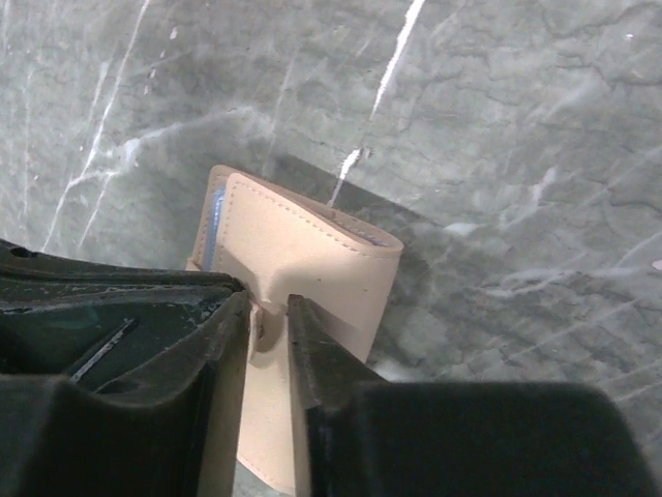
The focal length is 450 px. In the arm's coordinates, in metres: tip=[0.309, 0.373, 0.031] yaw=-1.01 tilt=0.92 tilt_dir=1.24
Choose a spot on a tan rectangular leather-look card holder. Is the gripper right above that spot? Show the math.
Tan rectangular leather-look card holder: pixel (290, 245)
Spot straight below the gripper: (308, 287)
Offset right in the picture ≈ 0.004 m
Offset up in the picture ≈ 0.018 m
Picture right, in the arm's axes = (cos(yaw), sin(yaw)) = (cos(-1.01), sin(-1.01)) = (0.532, -0.847)
Picture up, in the arm's axes = (-sin(yaw), cos(yaw)) = (0.847, 0.532)
Move = offset right * picture right + offset up * picture up = 0.004 * (0.532, -0.847) + 0.018 * (0.847, 0.532) = (0.017, 0.006) m
Goal = tip + move = (0.309, 0.373) + (0.017, 0.006) = (0.326, 0.379) m
Length of the move = sqrt(0.017^2 + 0.006^2) = 0.018 m
Lined up (within 0.02 m)? 0.018 < 0.02, so yes
